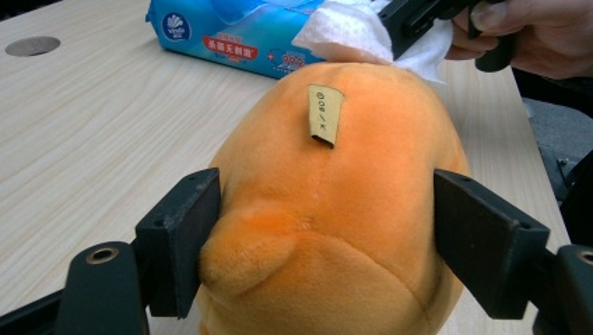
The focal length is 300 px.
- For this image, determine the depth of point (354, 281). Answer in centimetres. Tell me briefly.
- Along the camera's viewing axis, point (354, 281) is 7.0 cm out.
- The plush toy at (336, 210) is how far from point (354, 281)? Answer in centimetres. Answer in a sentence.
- Going straight from point (354, 281) to the plush toy at (336, 210) covers 1.7 cm.
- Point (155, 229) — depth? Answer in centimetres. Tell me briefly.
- The range from the camera to point (155, 229) is 6.3 cm.
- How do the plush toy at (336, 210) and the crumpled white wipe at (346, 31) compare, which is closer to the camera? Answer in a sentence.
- Depth-wise, of the plush toy at (336, 210) and the crumpled white wipe at (346, 31), the nearer is the plush toy.
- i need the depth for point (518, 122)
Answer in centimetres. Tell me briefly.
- The depth of point (518, 122) is 29.1 cm.
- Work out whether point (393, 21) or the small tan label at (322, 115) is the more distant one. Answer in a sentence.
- Of the two, point (393, 21) and the small tan label at (322, 115), the farther is point (393, 21).
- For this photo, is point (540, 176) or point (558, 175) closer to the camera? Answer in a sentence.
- Looking at point (540, 176) and point (558, 175), the camera sits closer to point (540, 176).
